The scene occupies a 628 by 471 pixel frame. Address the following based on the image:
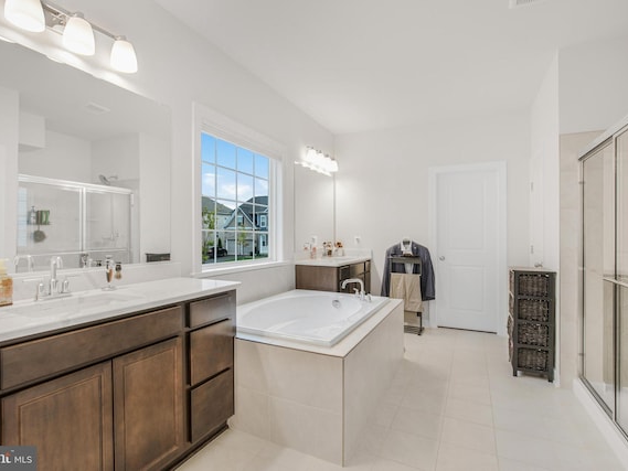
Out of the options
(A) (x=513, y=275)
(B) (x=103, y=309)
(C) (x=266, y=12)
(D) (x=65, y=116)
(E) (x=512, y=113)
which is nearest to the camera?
(B) (x=103, y=309)

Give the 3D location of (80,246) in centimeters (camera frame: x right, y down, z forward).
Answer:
(-122, 6, 170)

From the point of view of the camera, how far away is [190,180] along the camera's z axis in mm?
2300

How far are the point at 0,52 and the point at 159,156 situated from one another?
82 centimetres

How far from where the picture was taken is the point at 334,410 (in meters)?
1.69

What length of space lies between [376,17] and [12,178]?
7.37 ft

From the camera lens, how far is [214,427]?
180 cm

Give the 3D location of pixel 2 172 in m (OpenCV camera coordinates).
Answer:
(-1.35, -0.27, 1.42)

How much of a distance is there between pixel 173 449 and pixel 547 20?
3398mm

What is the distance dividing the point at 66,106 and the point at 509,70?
3.30 metres

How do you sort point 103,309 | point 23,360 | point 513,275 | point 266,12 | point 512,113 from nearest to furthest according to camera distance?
point 23,360
point 103,309
point 266,12
point 513,275
point 512,113

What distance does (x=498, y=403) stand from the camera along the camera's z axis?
2.32 metres

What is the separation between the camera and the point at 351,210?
4587 millimetres

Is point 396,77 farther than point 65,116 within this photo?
Yes

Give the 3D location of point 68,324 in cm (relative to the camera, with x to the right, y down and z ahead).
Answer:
(-86, 31, 115)

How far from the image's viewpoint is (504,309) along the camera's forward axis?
385cm

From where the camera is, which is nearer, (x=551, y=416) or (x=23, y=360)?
(x=23, y=360)

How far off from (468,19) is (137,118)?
7.34 feet

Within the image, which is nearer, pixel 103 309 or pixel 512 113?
pixel 103 309

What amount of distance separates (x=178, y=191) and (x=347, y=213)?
9.09ft

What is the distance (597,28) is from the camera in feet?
7.53

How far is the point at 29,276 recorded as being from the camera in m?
1.48

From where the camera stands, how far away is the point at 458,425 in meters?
2.03
